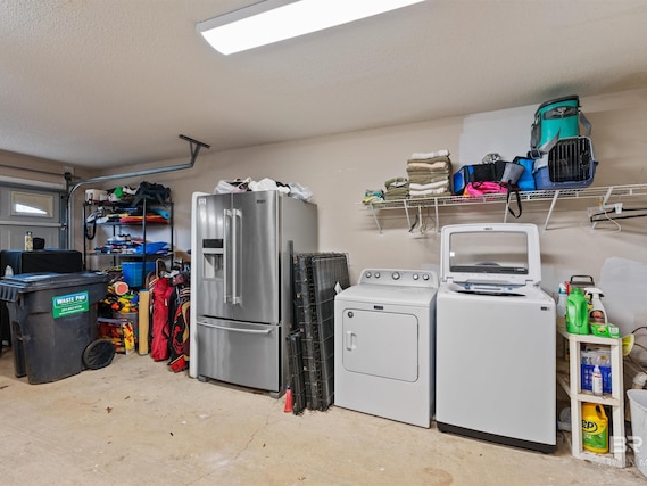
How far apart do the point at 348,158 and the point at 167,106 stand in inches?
67.3

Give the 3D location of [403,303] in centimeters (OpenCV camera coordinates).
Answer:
(56, 42, 226)

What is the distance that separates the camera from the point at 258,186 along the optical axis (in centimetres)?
299

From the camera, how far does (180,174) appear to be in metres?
4.31

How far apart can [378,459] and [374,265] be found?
1.65m

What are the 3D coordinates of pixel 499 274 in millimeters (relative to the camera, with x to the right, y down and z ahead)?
(1303, 235, 2376)

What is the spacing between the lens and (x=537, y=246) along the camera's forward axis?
2301 mm

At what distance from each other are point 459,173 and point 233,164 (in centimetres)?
260

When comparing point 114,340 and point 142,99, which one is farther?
point 114,340

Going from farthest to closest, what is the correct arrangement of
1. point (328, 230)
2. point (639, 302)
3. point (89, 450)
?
1. point (328, 230)
2. point (639, 302)
3. point (89, 450)

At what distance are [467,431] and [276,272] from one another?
176 centimetres

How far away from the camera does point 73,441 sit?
6.69ft

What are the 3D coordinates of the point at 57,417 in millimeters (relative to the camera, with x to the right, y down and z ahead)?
(-1932, 1263, 2316)

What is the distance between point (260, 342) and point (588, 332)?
2.30 m

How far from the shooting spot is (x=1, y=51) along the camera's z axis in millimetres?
1884

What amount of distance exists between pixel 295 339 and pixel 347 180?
1670 mm

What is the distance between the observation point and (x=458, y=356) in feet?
6.92

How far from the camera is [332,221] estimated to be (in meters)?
3.36

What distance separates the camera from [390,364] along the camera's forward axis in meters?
2.30

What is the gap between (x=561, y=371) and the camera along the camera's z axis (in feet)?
7.31

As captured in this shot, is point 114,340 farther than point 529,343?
Yes

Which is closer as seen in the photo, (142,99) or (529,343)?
(529,343)

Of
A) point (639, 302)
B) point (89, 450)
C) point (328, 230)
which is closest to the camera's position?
point (89, 450)
